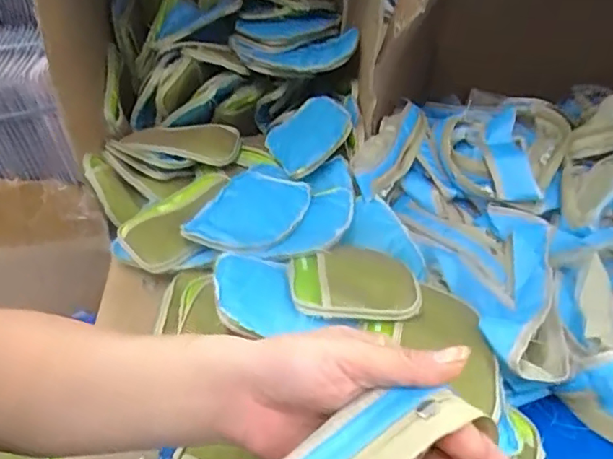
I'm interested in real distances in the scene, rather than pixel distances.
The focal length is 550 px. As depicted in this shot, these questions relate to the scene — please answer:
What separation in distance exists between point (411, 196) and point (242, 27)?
45.4 cm

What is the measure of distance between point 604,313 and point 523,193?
18.1cm

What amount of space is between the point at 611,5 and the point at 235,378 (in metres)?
1.140

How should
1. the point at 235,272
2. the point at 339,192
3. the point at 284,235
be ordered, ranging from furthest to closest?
the point at 339,192 > the point at 284,235 > the point at 235,272

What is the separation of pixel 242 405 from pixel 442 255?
44.3cm

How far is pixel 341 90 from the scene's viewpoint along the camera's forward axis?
99.4 centimetres

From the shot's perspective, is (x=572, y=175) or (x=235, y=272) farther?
(x=572, y=175)

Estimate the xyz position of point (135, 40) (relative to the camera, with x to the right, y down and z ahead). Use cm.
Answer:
(-33.1, -36.6, 104.6)

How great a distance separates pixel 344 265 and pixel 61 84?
1.506 feet

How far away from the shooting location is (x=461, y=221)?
0.771 metres

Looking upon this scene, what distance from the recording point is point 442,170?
0.806 metres

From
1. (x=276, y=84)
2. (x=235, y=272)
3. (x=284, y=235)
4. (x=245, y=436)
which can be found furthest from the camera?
(x=276, y=84)

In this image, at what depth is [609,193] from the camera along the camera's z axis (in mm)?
762

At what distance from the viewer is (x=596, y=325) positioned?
65.6 cm

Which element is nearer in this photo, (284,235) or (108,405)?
(108,405)

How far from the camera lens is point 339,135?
831 mm

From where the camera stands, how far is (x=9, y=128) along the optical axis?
960mm

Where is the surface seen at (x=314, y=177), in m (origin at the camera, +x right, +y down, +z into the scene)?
(0.012, -0.078, 0.825)

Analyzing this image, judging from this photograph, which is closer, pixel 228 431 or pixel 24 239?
pixel 228 431

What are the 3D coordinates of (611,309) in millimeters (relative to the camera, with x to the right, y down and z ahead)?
(379, 99, 695)

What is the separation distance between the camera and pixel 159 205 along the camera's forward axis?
82.3 cm

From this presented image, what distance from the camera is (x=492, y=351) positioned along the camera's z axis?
54.8 cm

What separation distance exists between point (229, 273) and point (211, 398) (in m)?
0.272
